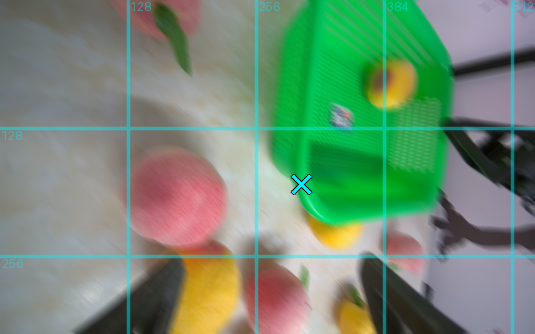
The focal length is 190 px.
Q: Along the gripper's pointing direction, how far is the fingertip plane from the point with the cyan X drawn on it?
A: 6.7 centimeters.
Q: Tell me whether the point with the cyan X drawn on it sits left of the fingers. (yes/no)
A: No.
